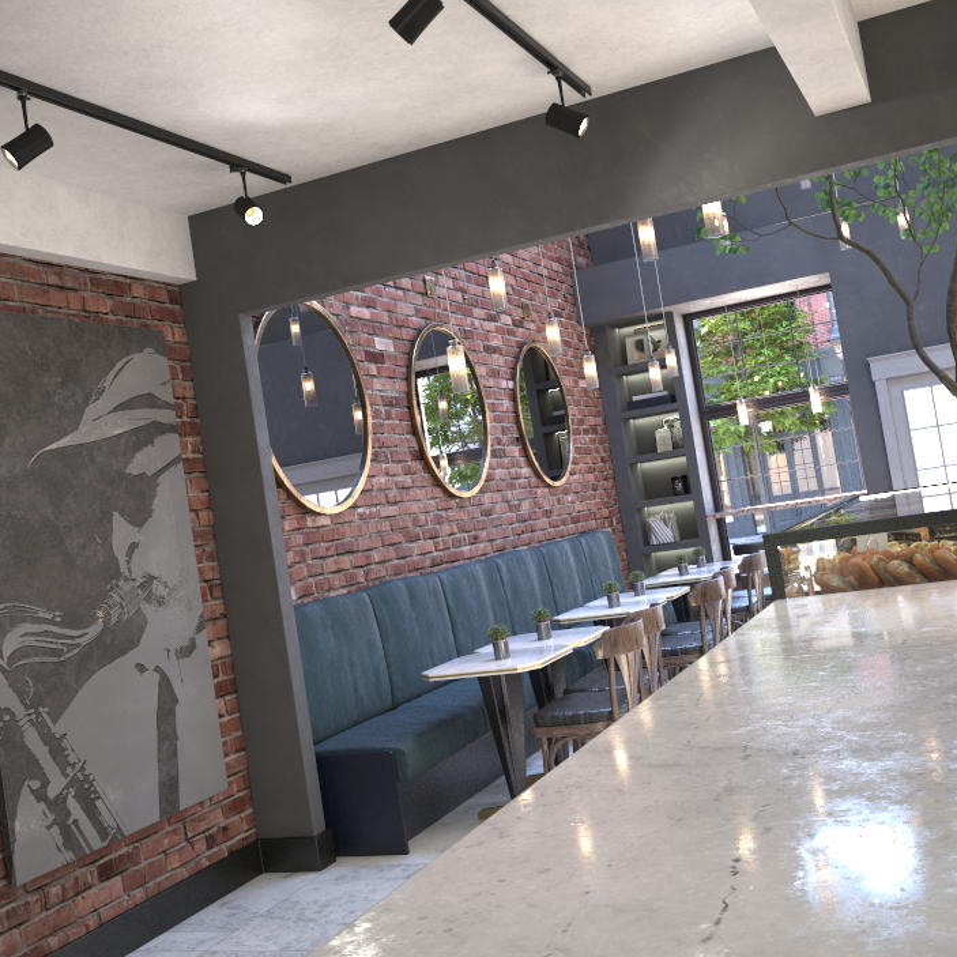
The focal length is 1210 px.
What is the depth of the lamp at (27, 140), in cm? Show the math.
Opposite edges: (18, 92), (51, 148)
Physical size ≈ 20.3 cm
Size in the image = √((51 - 18)² + (148 - 92)²) = 65 px
Distance from the camera = focal length × physical size / size in the image = 1210 × 20.3 / 65 = 377.9 cm
